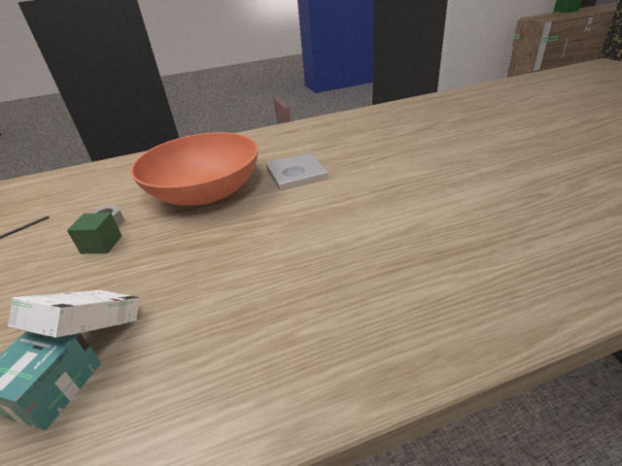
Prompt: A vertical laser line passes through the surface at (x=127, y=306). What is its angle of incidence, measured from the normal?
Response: 90 degrees.

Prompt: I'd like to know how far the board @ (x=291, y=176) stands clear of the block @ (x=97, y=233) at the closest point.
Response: 19.4 centimeters.

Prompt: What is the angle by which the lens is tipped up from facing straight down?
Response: 54 degrees.

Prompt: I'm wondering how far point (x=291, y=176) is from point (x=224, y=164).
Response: 10.2 centimeters.

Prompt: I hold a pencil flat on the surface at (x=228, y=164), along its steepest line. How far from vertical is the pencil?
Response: 51 degrees.

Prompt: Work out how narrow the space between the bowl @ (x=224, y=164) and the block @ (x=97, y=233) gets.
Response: 4.4 centimeters.

